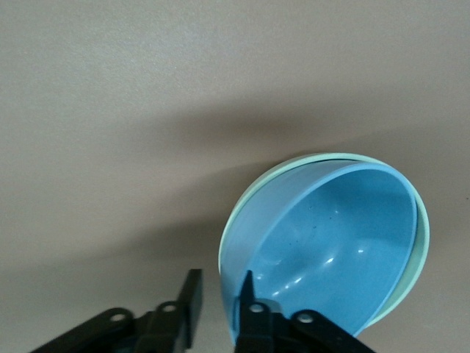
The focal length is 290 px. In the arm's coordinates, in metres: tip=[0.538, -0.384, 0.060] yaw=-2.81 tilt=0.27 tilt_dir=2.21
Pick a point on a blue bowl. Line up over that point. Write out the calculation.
Blue bowl: at (338, 235)
Going straight down, the gripper lands at: (219, 287)
Offset right in the picture ≈ 0.088 m
Offset up in the picture ≈ 0.005 m
Picture right, in the arm's axes = (cos(yaw), sin(yaw)) = (cos(-2.81), sin(-2.81)) = (-0.946, -0.326)
Picture up, in the arm's axes = (-sin(yaw), cos(yaw)) = (0.326, -0.946)
Move = offset right * picture right + offset up * picture up = 0.088 * (-0.946, -0.326) + 0.005 * (0.326, -0.946) = (-0.082, -0.033) m
Goal = tip + move = (0.538, -0.384) + (-0.082, -0.033) = (0.456, -0.417) m
Length of the move = sqrt((-0.082)^2 + (-0.033)^2) = 0.088 m
Lined up before the move (within 0.02 m)? 0.088 >= 0.02, so no
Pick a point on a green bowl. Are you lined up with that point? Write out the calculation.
Green bowl: at (419, 258)
Going straight down, the gripper lands at: (219, 287)
Offset right in the picture ≈ 0.132 m
Offset up in the picture ≈ 0.001 m
Picture right, in the arm's axes = (cos(yaw), sin(yaw)) = (cos(-2.81), sin(-2.81)) = (-0.946, -0.326)
Picture up, in the arm's axes = (-sin(yaw), cos(yaw)) = (0.326, -0.946)
Move = offset right * picture right + offset up * picture up = 0.132 * (-0.946, -0.326) + 0.001 * (0.326, -0.946) = (-0.125, -0.044) m
Goal = tip + move = (0.538, -0.384) + (-0.125, -0.044) = (0.413, -0.428) m
Length of the move = sqrt((-0.125)^2 + (-0.044)^2) = 0.133 m
Lined up (within 0.02 m)? 0.133 >= 0.02, so no
